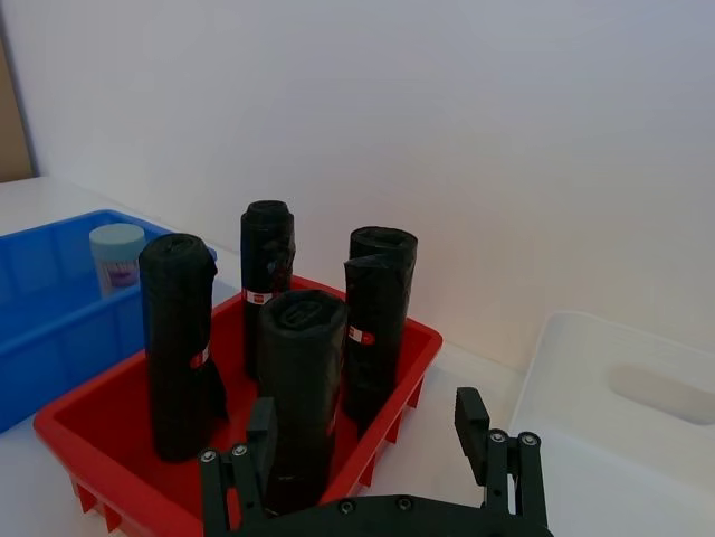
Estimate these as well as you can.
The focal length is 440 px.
- Point to any black rolls, then give the depth in millimetres.
- 287,380, 211 millimeters
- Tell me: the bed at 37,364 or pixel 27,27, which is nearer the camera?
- The camera can't see the bed from here.
